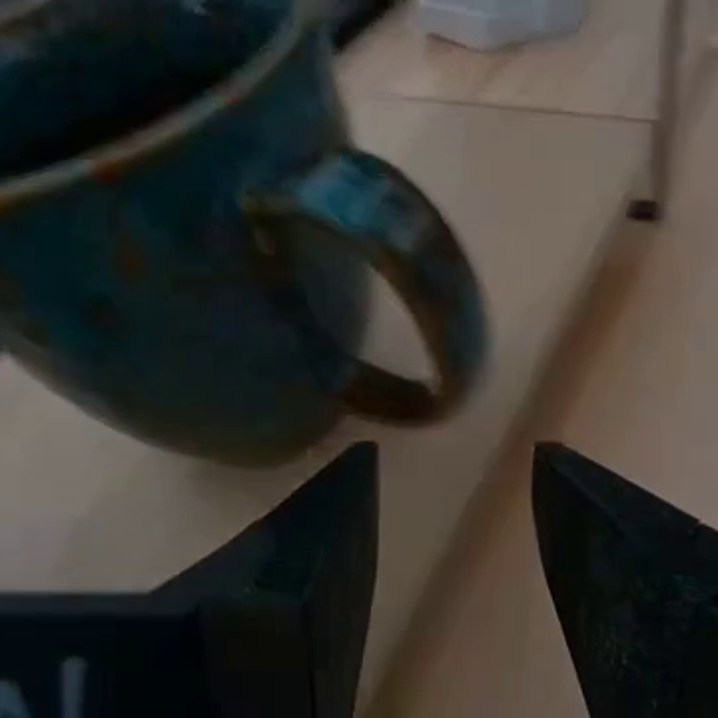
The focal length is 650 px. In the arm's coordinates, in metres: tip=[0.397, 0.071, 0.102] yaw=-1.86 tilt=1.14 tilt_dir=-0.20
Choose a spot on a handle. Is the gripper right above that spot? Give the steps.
Handle: pixel (352, 202)
Going straight down, the gripper lands at: (511, 693)
Gap right in the image ≈ -0.012 m
Gap up in the image ≈ 0.026 m
Image right, in the arm's axes = (cos(yaw), sin(yaw)) = (cos(-1.86), sin(-1.86)) = (-0.285, -0.958)
Image up, in the arm's axes = (-sin(yaw), cos(yaw)) = (0.958, -0.285)
Move = gap right · image right + gap up · image up = -0.012 · (-0.285, -0.958) + 0.026 · (0.958, -0.285) = (0.028, 0.004) m
Target = tip + move = (0.397, 0.071) + (0.028, 0.004) = (0.425, 0.075) m
Length of the move = √(0.028² + 0.004²) = 0.028 m
Lined up (within 0.02 m)? 0.028 ≥ 0.02, so no
